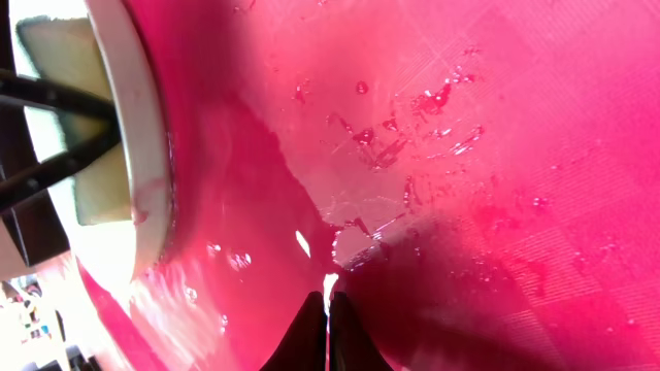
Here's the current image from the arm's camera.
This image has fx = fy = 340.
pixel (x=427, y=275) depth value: 7.4 cm
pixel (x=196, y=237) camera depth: 14.6 cm
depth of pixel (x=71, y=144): 13.0 cm
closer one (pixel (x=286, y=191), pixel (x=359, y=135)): pixel (x=359, y=135)
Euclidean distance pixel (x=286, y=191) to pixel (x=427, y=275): 4.8 cm
